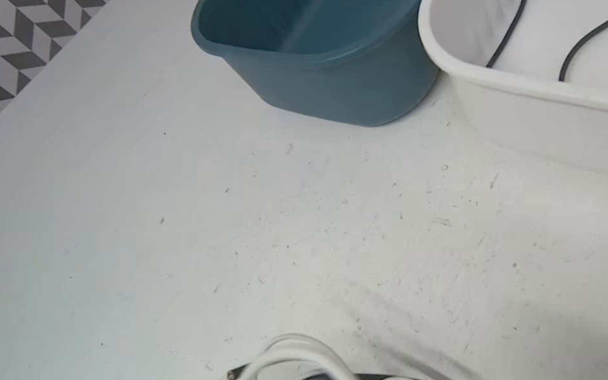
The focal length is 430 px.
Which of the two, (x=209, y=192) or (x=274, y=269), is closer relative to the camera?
(x=274, y=269)

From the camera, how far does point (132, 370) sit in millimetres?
282

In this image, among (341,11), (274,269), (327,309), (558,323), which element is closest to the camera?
(558,323)

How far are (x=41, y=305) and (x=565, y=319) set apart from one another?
35.8 centimetres

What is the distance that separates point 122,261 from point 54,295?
6.0 centimetres

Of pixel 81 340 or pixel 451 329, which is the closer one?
pixel 451 329

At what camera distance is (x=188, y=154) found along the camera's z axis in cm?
36.9

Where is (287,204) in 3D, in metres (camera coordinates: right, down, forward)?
(-0.007, 0.010, 0.285)

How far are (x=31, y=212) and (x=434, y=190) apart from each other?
0.37 m

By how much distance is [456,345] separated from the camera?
0.18 meters

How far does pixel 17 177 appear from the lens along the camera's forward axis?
48.8 centimetres

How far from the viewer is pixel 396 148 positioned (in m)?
0.26

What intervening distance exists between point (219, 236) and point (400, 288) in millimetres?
138

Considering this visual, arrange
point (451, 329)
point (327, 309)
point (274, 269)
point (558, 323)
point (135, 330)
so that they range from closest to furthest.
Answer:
point (558, 323) < point (451, 329) < point (327, 309) < point (274, 269) < point (135, 330)

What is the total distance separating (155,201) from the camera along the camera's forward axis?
360 millimetres

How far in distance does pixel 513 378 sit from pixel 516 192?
0.09 m

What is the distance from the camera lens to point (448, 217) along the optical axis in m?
0.22

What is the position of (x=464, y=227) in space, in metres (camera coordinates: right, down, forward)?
(0.084, 0.019, 0.210)

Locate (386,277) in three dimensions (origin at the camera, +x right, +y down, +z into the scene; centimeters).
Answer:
(4.5, 4.3, 21.8)

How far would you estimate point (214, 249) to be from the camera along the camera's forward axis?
0.30 m

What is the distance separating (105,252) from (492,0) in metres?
0.32

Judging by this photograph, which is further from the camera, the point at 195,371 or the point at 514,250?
the point at 195,371

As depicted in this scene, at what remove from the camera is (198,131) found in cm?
37.9
